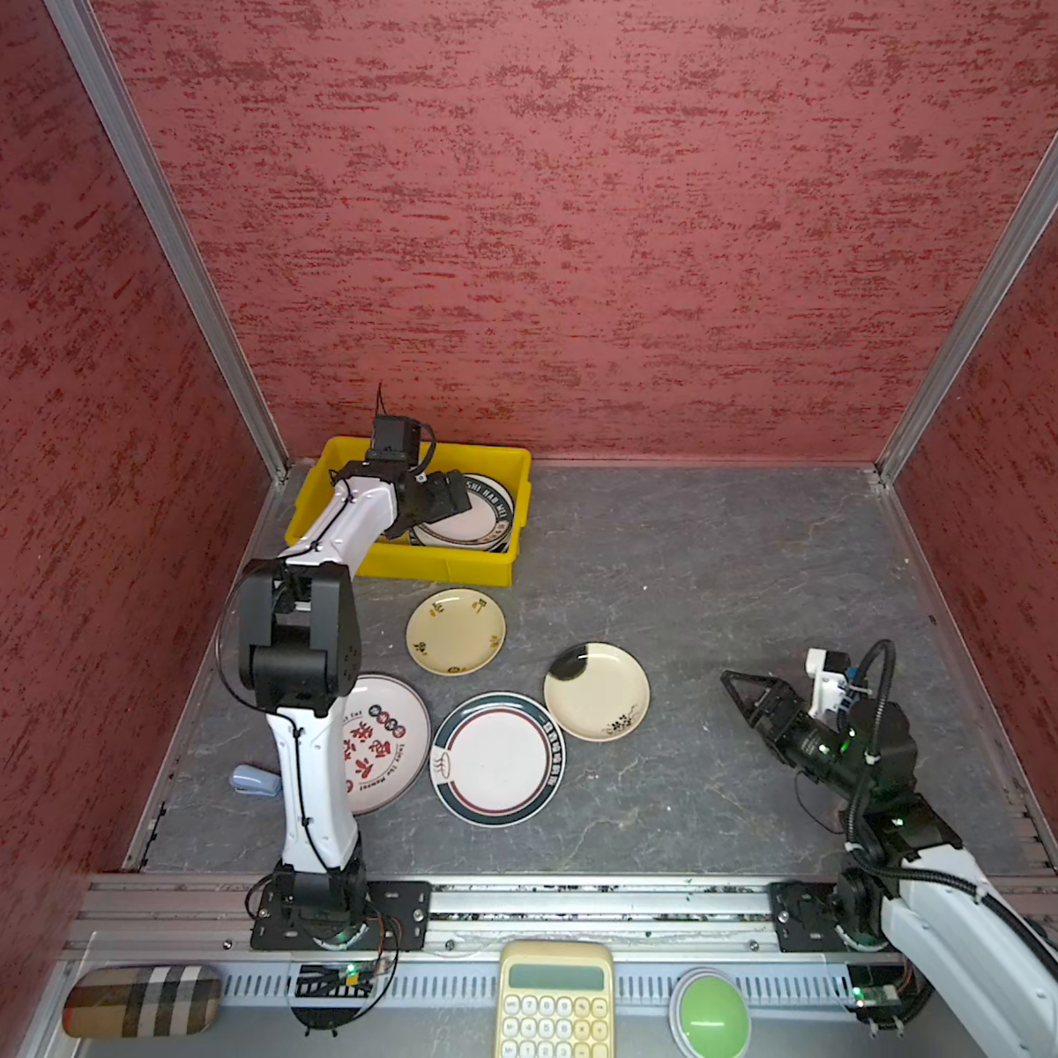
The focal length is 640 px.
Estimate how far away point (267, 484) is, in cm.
127.8
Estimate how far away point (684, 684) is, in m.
0.95
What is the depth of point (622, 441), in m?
1.25
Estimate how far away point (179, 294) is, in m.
0.97
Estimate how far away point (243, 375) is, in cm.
110.2
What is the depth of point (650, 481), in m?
1.24
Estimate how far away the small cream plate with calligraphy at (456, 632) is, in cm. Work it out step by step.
Edges: (456, 585), (456, 678)
True size ≈ 15.3 cm
Apparent size = 678 − 585 = 93 px
Depth = focal length × true size ÷ apparent size = 640 × 15.3 ÷ 93 = 105.3 cm
